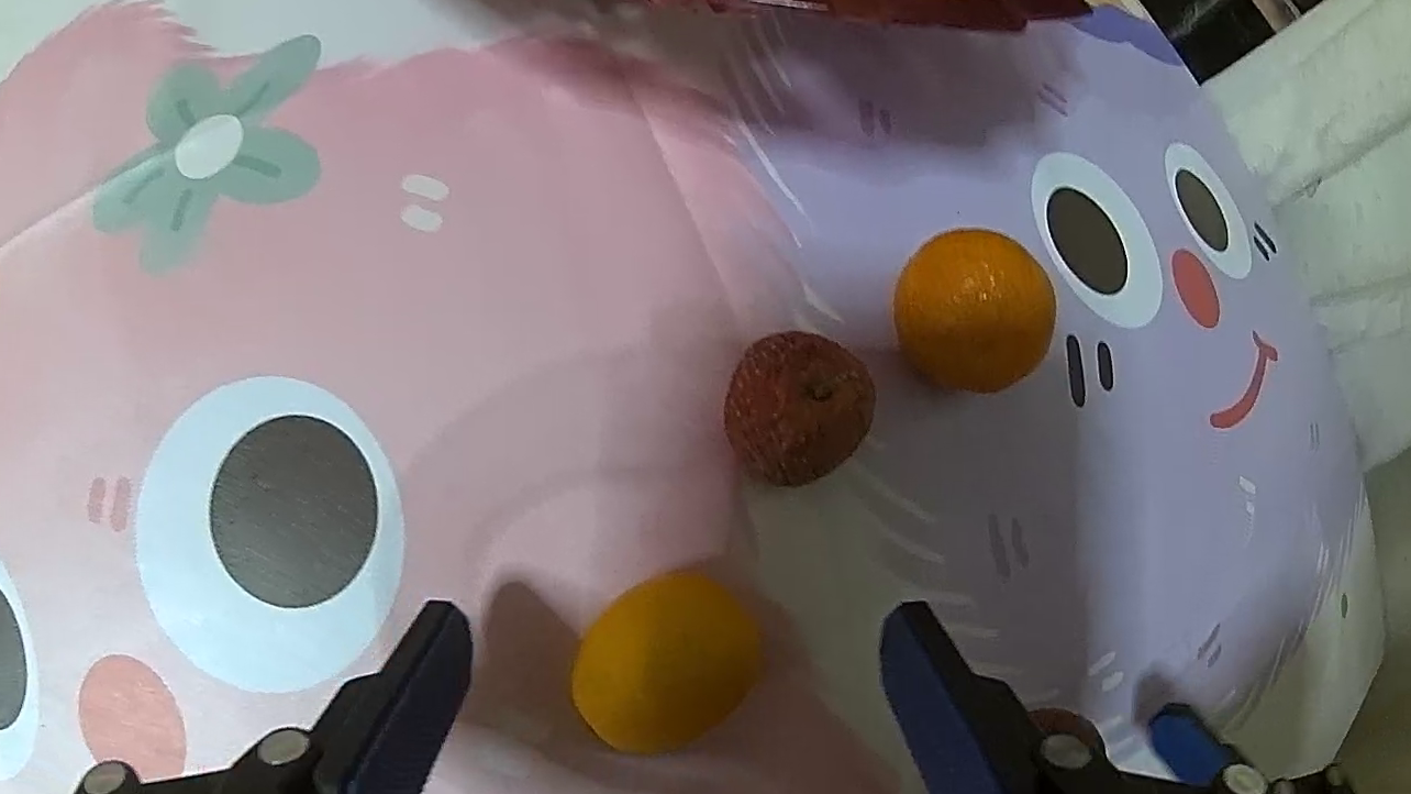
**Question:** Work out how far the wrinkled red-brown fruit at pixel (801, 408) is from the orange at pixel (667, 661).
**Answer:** 5.3 centimeters

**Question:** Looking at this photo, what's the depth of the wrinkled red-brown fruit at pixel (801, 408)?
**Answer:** 12.8 centimeters

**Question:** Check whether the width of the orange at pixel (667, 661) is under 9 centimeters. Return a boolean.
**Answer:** true

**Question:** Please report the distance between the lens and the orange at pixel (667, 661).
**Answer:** 11.3 centimeters

